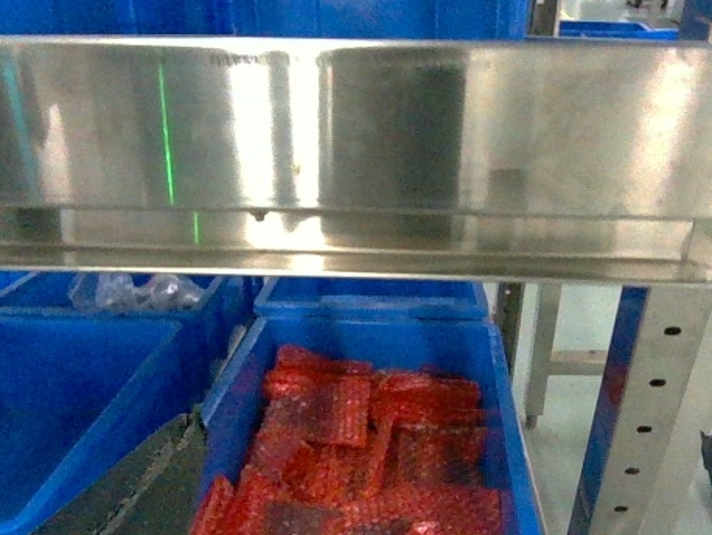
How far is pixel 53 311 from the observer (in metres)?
0.956

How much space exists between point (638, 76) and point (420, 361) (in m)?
0.712

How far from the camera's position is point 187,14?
0.911 m

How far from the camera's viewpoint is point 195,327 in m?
0.953

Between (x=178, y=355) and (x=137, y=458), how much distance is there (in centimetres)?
84.6

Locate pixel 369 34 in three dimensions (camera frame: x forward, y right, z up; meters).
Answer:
(0.699, 0.015, 0.257)

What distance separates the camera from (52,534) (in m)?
0.072

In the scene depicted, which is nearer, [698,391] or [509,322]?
[698,391]

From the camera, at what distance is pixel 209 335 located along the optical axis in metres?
1.011

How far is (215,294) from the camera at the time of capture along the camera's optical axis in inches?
40.10

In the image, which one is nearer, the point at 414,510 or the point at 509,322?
the point at 414,510

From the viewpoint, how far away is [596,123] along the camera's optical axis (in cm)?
23.9

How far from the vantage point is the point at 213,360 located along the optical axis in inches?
40.66

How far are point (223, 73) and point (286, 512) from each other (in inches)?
19.85

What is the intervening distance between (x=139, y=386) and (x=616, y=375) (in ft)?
1.820

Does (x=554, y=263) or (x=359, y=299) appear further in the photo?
(x=359, y=299)

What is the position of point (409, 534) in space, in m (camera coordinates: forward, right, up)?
(0.599, 0.052, -0.262)
